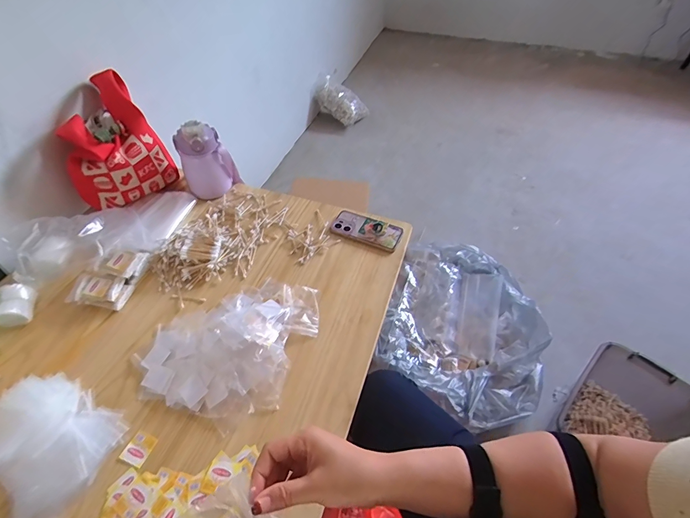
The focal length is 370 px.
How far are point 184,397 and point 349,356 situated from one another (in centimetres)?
27.8

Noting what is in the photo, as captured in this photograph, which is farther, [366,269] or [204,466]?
[366,269]

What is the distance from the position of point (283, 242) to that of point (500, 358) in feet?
2.31

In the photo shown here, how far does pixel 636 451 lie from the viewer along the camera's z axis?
1.060ft

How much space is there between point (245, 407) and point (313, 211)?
487 millimetres

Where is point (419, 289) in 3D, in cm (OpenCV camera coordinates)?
(25.2, 10.2, 124.2)

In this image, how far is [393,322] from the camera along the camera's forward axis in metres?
1.13

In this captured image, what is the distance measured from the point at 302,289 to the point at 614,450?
53.2cm

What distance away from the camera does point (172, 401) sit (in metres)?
0.60

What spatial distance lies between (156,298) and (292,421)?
376mm

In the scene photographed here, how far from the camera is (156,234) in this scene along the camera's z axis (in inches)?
32.05

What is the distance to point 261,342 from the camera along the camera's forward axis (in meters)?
0.63

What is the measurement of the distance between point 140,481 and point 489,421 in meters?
0.83

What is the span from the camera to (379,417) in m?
0.63

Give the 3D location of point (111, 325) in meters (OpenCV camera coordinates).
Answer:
(-0.440, 0.125, 0.692)

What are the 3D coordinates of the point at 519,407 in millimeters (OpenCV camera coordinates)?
(487, 414, 1021)

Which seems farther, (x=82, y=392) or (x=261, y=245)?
(x=261, y=245)

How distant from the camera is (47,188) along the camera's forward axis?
801 millimetres

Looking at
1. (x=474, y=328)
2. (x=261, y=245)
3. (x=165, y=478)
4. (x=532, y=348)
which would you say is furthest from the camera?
(x=474, y=328)

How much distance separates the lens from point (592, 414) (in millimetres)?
1040

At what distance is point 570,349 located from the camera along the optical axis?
4.099 feet

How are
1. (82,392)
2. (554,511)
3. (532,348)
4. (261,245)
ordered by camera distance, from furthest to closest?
(532,348)
(261,245)
(82,392)
(554,511)

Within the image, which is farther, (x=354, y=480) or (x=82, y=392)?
(x=82, y=392)
